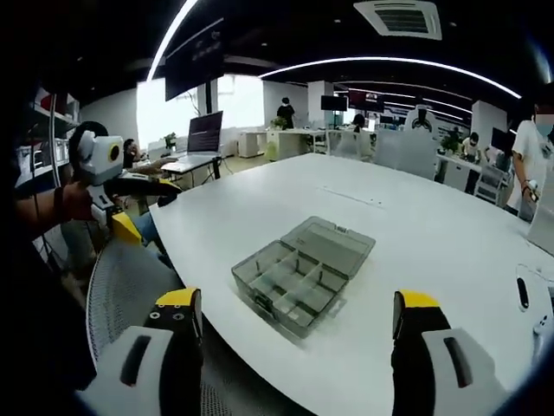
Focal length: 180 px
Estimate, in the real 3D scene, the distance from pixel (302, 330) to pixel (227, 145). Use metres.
My estimate is 5.432 metres.

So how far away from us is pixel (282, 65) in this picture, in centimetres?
Somewhere near 403.1 centimetres.

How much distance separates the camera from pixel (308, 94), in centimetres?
Around 588.4 centimetres.

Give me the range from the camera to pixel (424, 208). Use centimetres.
Approximately 56.3 centimetres.

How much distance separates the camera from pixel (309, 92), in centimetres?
It's roughly 580.3 centimetres from the lens.

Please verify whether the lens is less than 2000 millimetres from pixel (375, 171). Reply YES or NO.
YES

